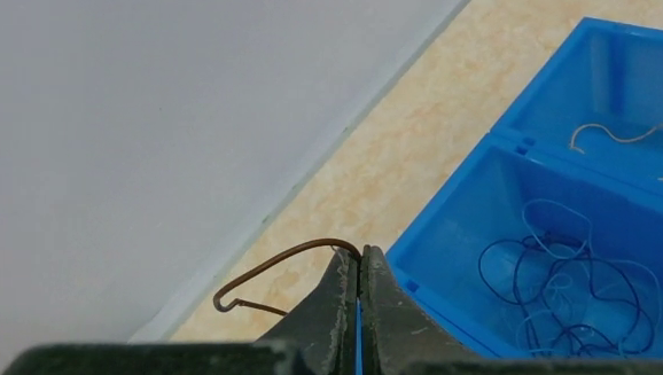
Query: Which object has the greater depth, the surface at x=368, y=290 or the surface at x=402, y=202?
Result: surface at x=402, y=202
Query: I want to know how far the surface at x=618, y=107 is from the surface at x=368, y=290. [millimetres] Number only.
Result: 481
Query: Given 310 mm, is the surface at x=436, y=225 nearer the camera than that?
Result: no
Query: So how far away from us is the surface at x=31, y=112 in this picture? [millimetres] Number only.
Result: 448
Query: please estimate depth for the surface at x=453, y=150
[millimetres] Number only.
Result: 568
Query: Is the surface at x=38, y=290 more distant from the camera than 790 mm?
Result: no
Query: camera to the surface at x=618, y=107 distance pls
[millimetres] Number only.
Result: 481
